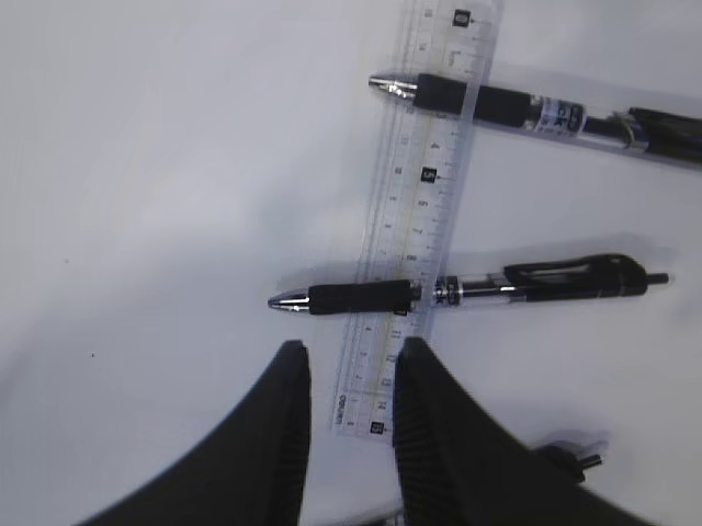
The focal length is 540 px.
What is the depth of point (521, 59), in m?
0.187
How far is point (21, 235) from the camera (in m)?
0.209
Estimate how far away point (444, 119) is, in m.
0.187
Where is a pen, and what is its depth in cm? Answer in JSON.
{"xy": [603, 274], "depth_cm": 19.7}
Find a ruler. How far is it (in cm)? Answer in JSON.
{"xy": [446, 41], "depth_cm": 18.6}
